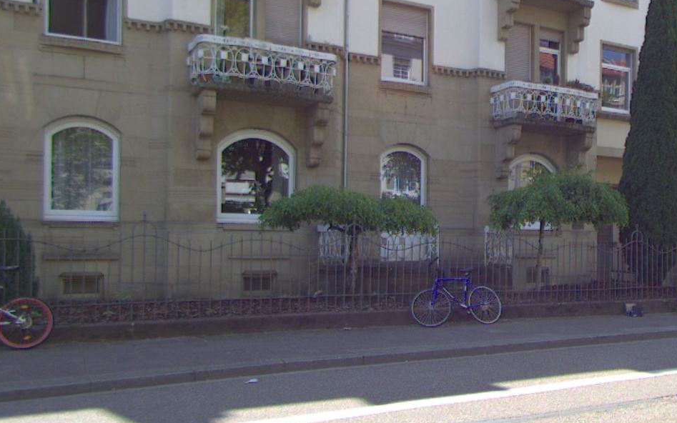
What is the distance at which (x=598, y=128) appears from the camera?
20.4 m

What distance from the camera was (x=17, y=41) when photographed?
15.5 m

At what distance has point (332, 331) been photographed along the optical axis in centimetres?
1050

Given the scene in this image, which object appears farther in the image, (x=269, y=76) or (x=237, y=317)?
(x=269, y=76)

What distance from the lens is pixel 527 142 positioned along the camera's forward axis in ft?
63.6

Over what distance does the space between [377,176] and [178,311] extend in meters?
8.35

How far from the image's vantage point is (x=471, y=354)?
8.87 metres

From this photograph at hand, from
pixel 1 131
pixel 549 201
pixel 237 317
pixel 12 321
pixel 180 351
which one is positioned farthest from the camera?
pixel 1 131

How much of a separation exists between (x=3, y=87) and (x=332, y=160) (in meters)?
6.76

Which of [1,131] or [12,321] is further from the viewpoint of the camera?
[1,131]

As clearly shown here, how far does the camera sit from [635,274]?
1498cm

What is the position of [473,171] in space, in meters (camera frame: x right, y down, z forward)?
(3.67, -1.04, 18.79)

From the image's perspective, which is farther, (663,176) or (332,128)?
(332,128)

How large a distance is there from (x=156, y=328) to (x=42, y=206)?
672 centimetres

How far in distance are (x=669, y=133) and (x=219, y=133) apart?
10018 millimetres

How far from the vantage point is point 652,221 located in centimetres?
1439

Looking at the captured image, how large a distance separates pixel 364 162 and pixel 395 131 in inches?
46.1

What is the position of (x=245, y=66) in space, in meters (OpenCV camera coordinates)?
(-1.87, -2.93, 15.53)

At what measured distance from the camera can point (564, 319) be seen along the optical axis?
1171 cm

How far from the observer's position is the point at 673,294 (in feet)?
45.1

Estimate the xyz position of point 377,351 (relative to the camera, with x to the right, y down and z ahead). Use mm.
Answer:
(503, 1696, 8889)

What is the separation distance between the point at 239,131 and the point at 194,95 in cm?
144

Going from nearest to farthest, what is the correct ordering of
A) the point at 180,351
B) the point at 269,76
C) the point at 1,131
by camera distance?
1. the point at 180,351
2. the point at 1,131
3. the point at 269,76
